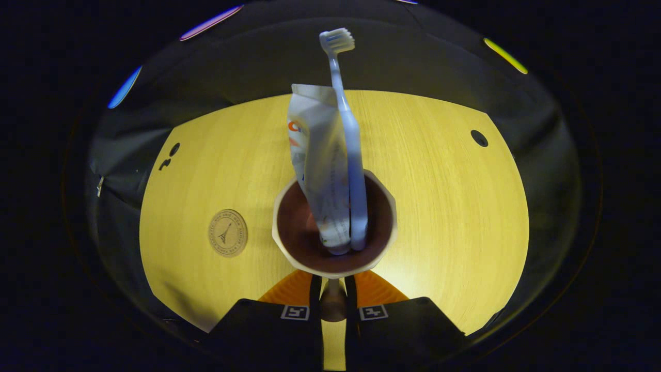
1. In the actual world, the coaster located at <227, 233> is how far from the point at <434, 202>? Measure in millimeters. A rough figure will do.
355
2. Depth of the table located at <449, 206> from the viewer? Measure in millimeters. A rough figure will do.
227
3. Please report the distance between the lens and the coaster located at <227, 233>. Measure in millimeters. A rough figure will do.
241
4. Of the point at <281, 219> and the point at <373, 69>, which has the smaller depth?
point at <281, 219>
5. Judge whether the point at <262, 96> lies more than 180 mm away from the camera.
Yes
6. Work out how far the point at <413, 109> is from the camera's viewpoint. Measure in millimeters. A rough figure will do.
307
